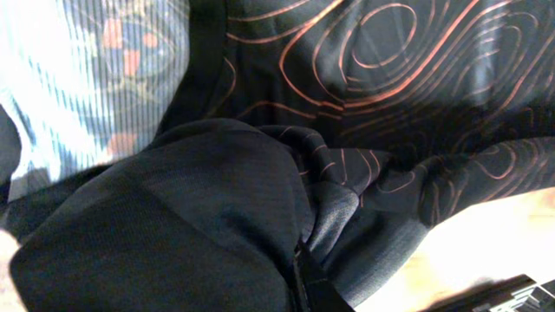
Operator: Which one is more distant from the lens: the spot at pixel column 303, row 120 or the spot at pixel column 82, row 61?
[A] the spot at pixel column 303, row 120
[B] the spot at pixel column 82, row 61
Robot: [A]
Operator: What depth would a depth sensor at the camera report for the spot at pixel column 186, row 75?
[A] 137 millimetres
[B] 89 millimetres
[C] 58 millimetres
Robot: [A]
Operator: Which is closer to the camera if you compare the spot at pixel column 196, row 68 and the spot at pixel column 375, row 19?
[A] the spot at pixel column 196, row 68
[B] the spot at pixel column 375, row 19
Robot: [A]
Operator: What's the distance to the spot at pixel column 162, row 108 from the camera position?
[A] 139 millimetres
[B] 199 millimetres
Robot: [A]
Operator: Can you tell how far the spot at pixel column 13, row 125 is from the camera?
[A] 117 millimetres
[B] 244 millimetres
Robot: [A]
Operator: How far is the spot at pixel column 303, row 120 from the spot at pixel column 375, row 19?
[A] 73 millimetres
[B] 26 millimetres
[C] 44 millimetres
[D] 123 millimetres
Robot: [A]
